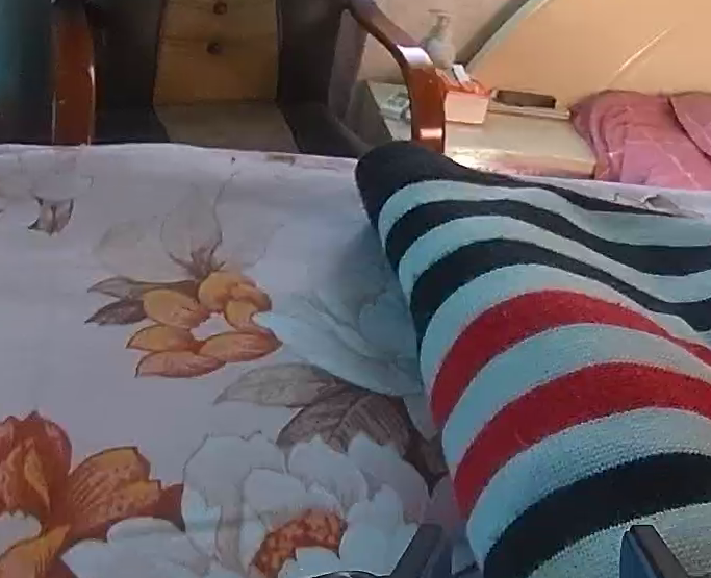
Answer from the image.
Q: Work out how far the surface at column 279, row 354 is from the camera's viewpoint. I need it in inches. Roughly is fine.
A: about 11 in
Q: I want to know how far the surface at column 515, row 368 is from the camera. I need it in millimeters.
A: about 215 mm
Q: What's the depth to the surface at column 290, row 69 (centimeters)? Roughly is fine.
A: about 131 cm
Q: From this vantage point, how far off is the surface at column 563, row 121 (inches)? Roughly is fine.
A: about 65 in
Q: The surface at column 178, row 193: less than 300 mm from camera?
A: no
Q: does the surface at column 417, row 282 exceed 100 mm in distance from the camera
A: yes
